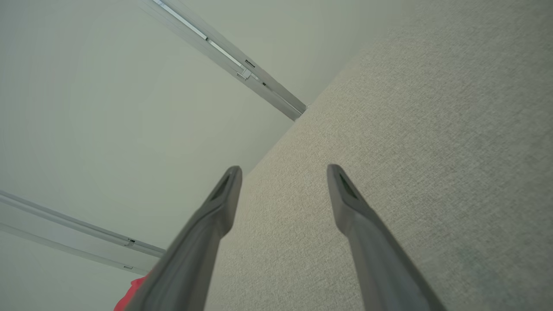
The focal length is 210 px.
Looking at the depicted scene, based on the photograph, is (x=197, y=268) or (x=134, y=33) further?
(x=134, y=33)

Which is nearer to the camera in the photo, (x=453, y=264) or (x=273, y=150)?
(x=453, y=264)

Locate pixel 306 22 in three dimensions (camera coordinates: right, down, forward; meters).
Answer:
(0.088, -0.398, 0.636)

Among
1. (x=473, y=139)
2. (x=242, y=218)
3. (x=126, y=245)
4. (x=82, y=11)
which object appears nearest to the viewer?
(x=473, y=139)

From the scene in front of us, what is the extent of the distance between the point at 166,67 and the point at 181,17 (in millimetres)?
152

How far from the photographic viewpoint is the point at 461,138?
16.8 centimetres

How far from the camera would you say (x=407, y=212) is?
0.17 m

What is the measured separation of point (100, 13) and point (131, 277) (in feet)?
3.38

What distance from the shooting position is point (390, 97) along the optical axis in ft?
0.83

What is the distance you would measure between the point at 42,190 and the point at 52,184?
64 mm

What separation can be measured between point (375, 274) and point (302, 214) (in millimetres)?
210

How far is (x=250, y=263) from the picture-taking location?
0.989 feet

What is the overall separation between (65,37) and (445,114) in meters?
0.93

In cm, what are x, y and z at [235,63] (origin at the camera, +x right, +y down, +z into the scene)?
(-13.2, -29.1, 68.0)

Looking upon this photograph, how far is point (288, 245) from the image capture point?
258mm

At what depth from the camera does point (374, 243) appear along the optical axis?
2.67 inches

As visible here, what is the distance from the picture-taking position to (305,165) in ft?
1.05

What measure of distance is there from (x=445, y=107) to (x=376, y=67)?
0.497 feet

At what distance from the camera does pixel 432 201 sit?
0.16m

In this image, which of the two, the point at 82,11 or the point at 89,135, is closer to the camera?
the point at 82,11

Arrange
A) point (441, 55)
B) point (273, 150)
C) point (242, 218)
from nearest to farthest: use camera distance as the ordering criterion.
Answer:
point (441, 55), point (242, 218), point (273, 150)

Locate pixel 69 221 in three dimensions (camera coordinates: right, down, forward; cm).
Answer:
(-93.5, 30.0, 92.9)

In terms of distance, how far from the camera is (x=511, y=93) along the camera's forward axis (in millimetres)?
154
